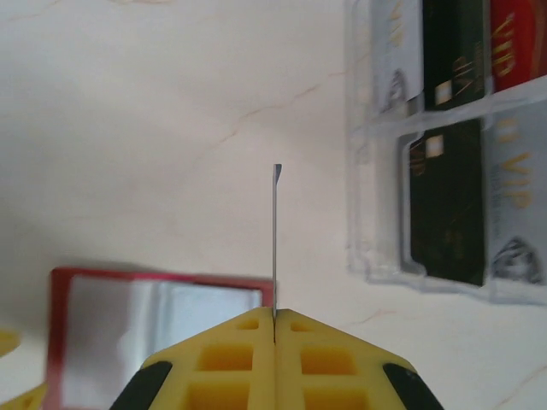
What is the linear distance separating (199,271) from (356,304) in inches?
4.49

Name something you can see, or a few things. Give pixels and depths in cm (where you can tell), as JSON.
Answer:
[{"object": "credit card", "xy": [448, 205], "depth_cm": 18.6}, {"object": "clear tray", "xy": [363, 256]}, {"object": "card holder", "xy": [154, 333], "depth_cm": 24.0}]

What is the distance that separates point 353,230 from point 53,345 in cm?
23.2

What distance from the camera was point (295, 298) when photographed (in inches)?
9.37

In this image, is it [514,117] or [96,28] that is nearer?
[514,117]

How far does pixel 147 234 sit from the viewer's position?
0.789 ft

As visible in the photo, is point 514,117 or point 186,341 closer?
point 186,341

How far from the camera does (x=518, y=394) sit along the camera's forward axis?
0.234 meters

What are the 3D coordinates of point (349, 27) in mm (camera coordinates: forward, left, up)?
(237, -55, 126)

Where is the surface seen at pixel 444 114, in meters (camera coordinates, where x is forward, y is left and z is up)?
(0.188, -0.097, 0.051)

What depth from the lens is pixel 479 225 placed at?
0.171 meters

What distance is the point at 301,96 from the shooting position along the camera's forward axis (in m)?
0.238

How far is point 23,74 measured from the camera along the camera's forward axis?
243 mm

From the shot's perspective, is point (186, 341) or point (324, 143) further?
point (324, 143)

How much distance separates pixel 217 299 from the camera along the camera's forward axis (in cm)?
23.9

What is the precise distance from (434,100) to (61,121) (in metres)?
0.252

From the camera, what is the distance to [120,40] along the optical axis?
24.0cm

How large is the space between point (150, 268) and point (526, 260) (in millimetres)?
223
